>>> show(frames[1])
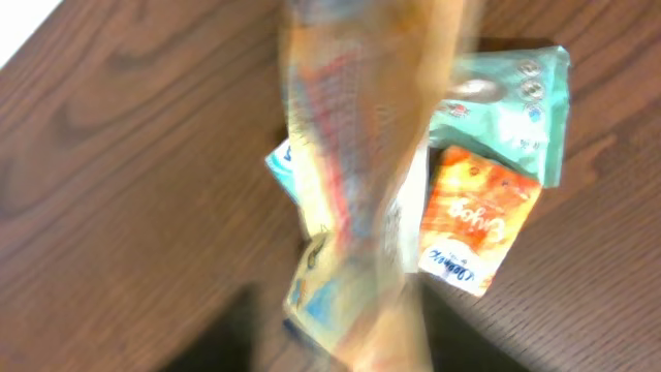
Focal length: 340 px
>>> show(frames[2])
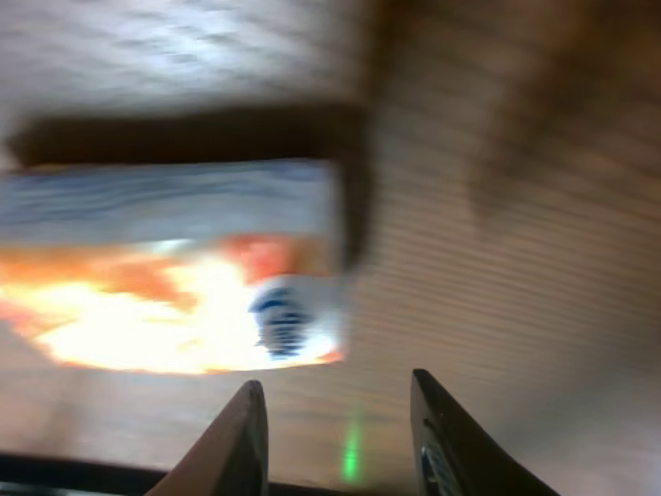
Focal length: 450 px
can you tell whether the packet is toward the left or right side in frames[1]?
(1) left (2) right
2
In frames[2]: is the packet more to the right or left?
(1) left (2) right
1
